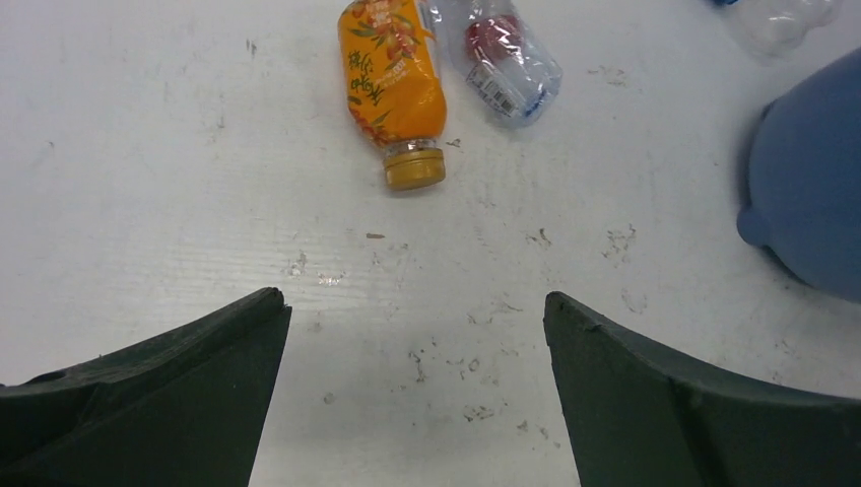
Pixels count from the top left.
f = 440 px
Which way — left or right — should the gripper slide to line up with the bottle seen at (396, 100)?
left
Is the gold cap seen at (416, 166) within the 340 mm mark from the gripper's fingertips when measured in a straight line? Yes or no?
Yes
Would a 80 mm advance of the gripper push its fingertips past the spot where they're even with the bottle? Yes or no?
No
